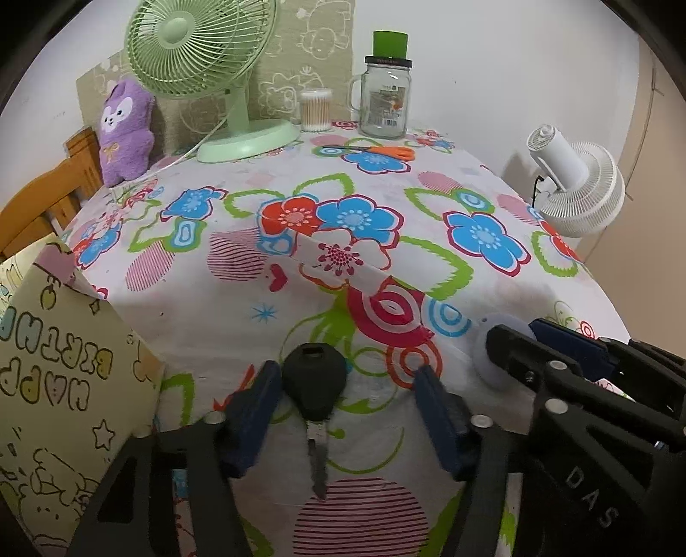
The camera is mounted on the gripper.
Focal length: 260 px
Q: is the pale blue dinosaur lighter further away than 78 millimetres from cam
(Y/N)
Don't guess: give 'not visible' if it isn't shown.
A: not visible
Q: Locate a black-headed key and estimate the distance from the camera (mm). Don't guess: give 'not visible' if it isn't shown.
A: (315, 394), 114 millimetres
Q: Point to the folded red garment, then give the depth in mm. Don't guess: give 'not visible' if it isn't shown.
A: not visible
